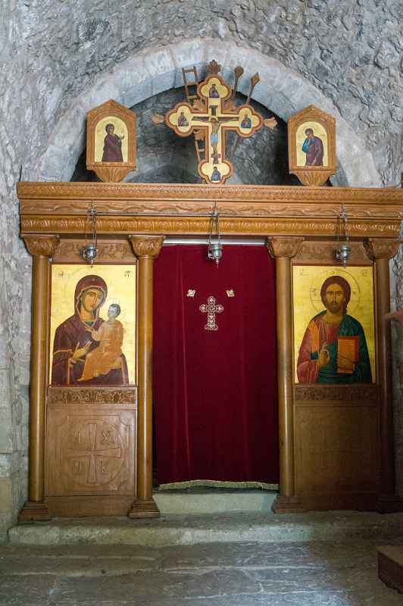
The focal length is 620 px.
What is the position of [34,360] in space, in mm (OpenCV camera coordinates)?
(-1244, 426, 4641)

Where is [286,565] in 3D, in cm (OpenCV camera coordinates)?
(52, 159, 378)

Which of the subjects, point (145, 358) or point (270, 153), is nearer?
point (145, 358)

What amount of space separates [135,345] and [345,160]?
2.38 meters

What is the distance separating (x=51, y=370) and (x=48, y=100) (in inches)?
81.5

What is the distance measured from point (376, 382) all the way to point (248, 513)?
1405 mm

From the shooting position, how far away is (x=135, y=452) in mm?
4703

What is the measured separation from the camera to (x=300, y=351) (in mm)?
4871

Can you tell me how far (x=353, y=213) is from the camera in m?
4.80

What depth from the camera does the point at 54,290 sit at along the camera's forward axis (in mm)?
4801

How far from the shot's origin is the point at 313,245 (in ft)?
16.4

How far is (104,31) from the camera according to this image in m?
4.83

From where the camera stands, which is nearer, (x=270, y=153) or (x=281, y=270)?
(x=281, y=270)

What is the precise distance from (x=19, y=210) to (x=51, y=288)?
638 mm

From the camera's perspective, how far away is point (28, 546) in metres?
4.15

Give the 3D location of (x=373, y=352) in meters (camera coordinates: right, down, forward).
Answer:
(1.35, 0.39, 4.90)

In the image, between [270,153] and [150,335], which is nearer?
[150,335]

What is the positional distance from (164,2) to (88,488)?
3794mm

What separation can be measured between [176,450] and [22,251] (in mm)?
1923

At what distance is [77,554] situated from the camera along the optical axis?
3982mm

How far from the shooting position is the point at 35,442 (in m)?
4.57
